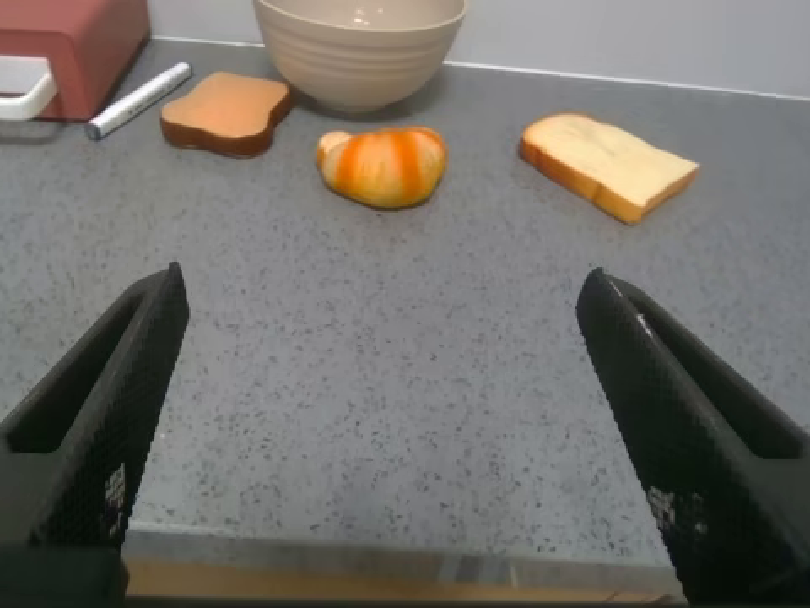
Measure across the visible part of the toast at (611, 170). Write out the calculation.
Physical size ≈ 13.2 cm
Endpoints: (526, 131), (670, 197)
Size in the image = √((670 − 526)² + (197 − 131)²) = 158 px
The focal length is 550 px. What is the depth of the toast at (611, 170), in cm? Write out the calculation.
Depth = focal length × physical size / size in the image = 550 × 13.2 / 158 = 45.9 cm
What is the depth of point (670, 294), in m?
0.38
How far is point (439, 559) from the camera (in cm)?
24.9
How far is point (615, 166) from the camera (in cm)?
46.1
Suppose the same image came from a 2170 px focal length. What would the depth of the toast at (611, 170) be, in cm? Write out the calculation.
Depth = focal length × physical size / size in the image = 2170 × 13.2 / 158 = 181.3 cm
